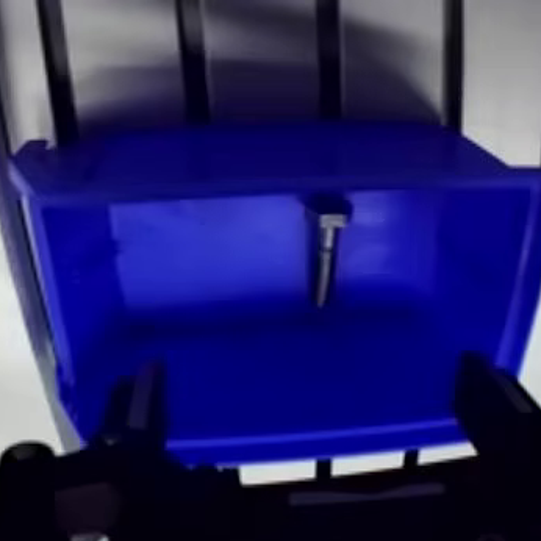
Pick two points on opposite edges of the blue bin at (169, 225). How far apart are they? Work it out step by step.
True size ≈ 11.7 cm
Edges: (282, 125), (305, 457)
Size in pixels = √((305 - 282)² + (457 - 125)²) = 333 px
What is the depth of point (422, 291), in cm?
24.9
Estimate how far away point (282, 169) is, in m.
0.165
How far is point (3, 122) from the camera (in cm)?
21.4
